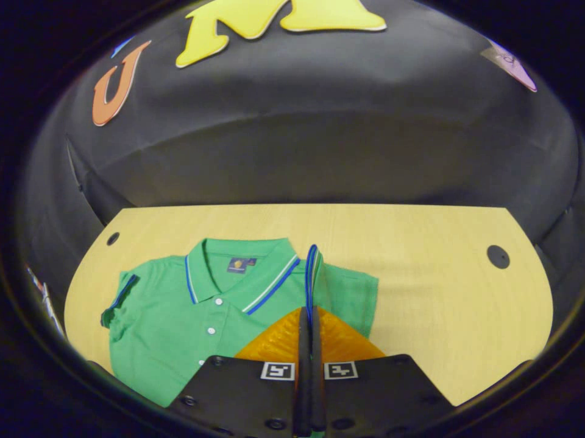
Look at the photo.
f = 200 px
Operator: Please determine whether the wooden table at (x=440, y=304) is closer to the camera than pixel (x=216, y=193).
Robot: Yes.
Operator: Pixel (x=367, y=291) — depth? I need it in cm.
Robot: 20.0 cm.
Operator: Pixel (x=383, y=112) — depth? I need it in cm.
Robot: 21.1 cm.
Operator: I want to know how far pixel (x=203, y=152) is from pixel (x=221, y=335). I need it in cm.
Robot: 32.8 cm.
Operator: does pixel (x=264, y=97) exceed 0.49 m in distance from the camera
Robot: No.
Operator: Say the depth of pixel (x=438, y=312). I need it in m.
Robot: 0.155 m.
